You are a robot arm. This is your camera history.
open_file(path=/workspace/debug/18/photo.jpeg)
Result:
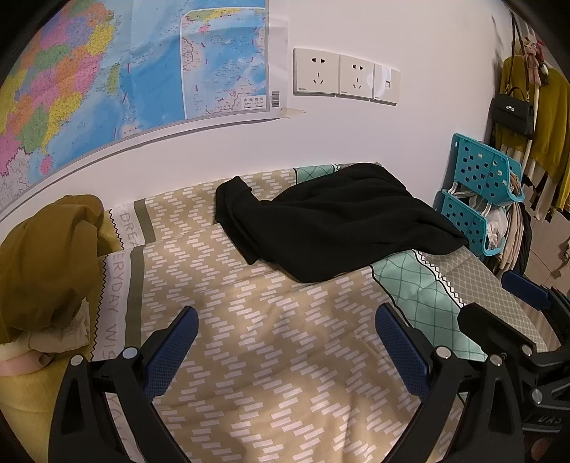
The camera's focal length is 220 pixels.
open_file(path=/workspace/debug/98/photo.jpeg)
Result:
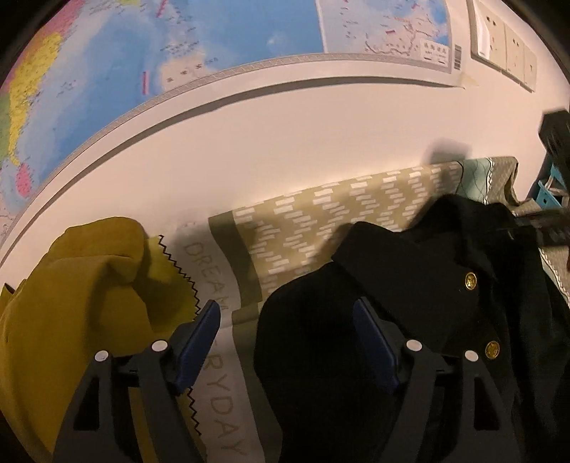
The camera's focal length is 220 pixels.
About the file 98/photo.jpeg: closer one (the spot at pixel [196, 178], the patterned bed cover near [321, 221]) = the spot at pixel [196, 178]
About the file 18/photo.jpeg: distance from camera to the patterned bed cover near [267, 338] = 19.5 cm
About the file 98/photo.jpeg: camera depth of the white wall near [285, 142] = 14.4 cm
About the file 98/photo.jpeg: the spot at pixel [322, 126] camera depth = 13.9 cm
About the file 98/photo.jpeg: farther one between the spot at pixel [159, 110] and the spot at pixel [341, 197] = the spot at pixel [341, 197]
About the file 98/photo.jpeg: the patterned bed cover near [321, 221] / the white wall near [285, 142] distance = 7.5 cm
